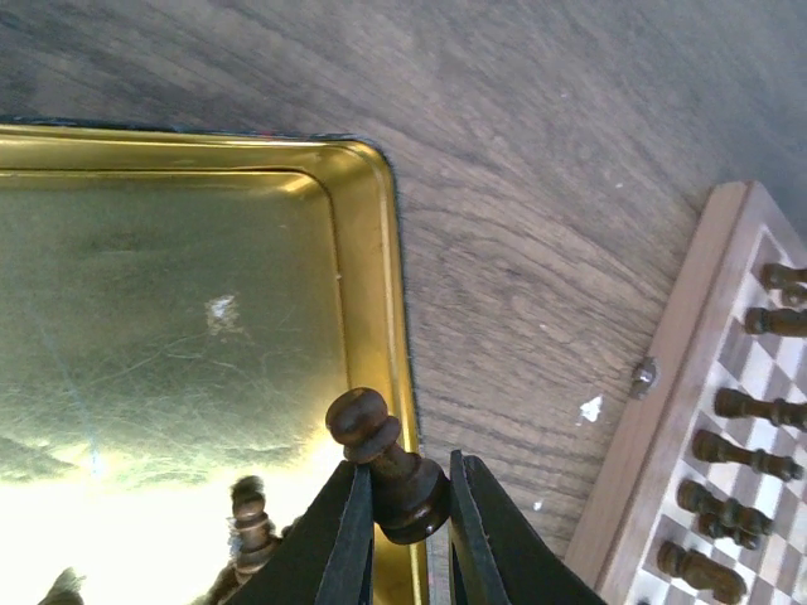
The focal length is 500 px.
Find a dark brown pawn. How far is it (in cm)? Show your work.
Pixel: (410, 484)
Opposite edges: (345, 393), (432, 532)
Size in the image = √((432 − 345)² + (532 − 393)²) = 164 px
Actual size ≈ 3.0 cm
Distance from the camera = focal length × actual size ÷ size in the image = 500 × 3.0 ÷ 164 = 9.1 cm
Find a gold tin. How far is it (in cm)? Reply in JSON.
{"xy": [203, 282], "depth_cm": 16.4}
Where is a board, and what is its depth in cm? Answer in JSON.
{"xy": [701, 352], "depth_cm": 27.5}
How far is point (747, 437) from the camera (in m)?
0.30
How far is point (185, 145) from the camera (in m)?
0.12
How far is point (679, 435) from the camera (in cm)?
26.6
